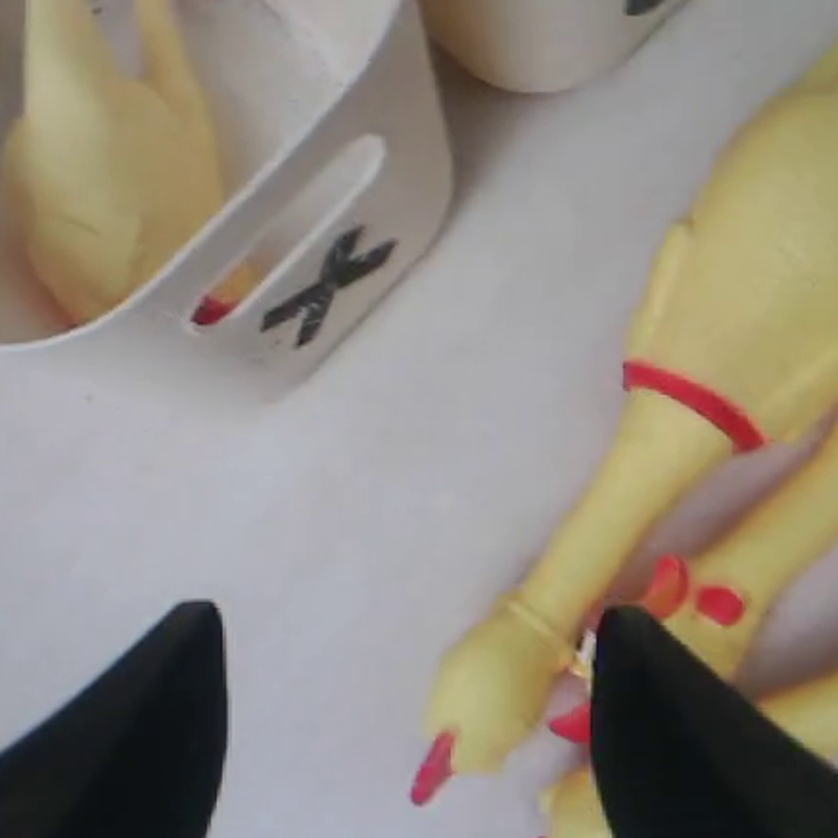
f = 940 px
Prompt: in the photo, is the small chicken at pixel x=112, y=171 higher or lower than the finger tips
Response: higher

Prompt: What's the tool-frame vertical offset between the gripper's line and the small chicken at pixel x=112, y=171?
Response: 35 millimetres up

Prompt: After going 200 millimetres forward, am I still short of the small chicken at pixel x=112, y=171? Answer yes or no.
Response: yes

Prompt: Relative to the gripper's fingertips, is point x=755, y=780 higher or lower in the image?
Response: lower

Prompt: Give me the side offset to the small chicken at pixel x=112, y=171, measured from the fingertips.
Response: 105 millimetres left

